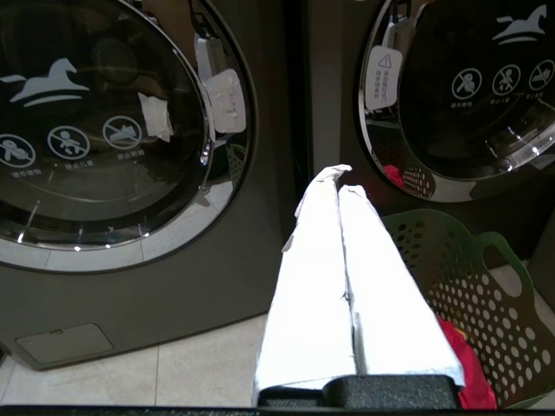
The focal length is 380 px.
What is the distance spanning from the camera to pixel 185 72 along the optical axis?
54.8 centimetres

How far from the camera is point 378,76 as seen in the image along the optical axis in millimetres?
582

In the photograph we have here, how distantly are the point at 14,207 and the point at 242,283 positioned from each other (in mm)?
447

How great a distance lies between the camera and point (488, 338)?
678mm

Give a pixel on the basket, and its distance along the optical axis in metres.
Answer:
(487, 312), 0.672 metres

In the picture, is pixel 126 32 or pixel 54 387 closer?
pixel 126 32

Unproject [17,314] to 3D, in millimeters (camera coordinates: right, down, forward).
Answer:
(-510, 210, 767)

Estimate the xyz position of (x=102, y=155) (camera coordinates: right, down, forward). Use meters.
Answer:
(-0.275, -0.083, 0.610)

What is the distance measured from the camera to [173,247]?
0.744 m

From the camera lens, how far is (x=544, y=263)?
0.887 meters

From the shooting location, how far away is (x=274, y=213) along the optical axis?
0.762m

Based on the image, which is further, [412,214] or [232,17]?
[412,214]

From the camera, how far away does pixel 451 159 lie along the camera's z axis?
0.721 metres

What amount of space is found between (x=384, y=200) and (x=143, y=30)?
0.517 metres

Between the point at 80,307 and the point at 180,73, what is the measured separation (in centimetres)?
52.7

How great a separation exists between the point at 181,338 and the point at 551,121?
0.943 metres

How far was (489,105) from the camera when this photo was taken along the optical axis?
0.656 meters
